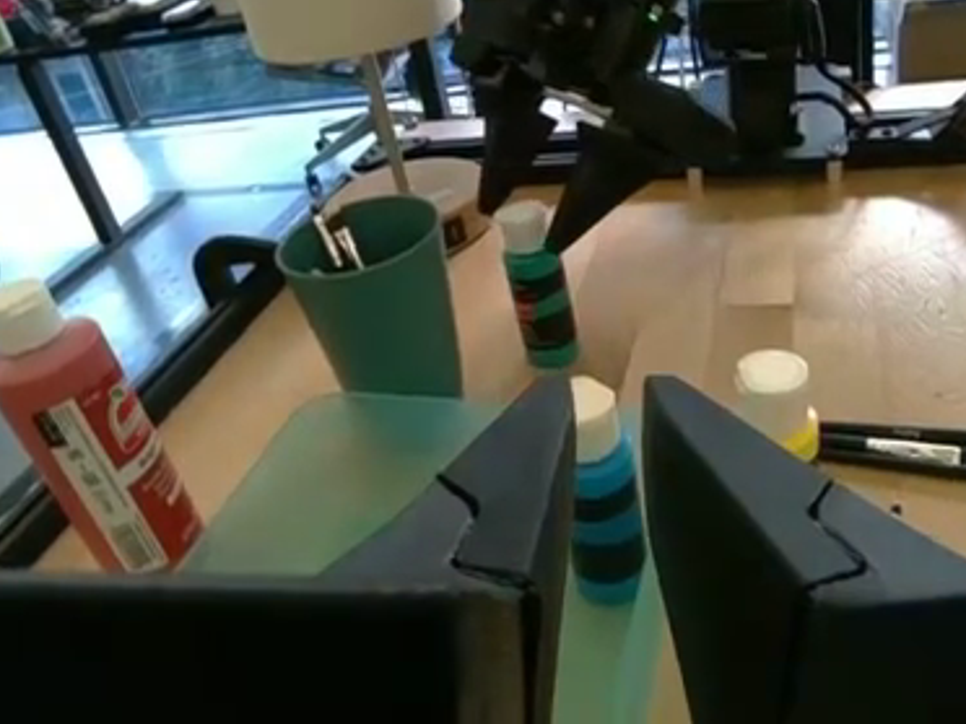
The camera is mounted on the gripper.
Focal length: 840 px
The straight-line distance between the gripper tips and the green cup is 30.9 cm.
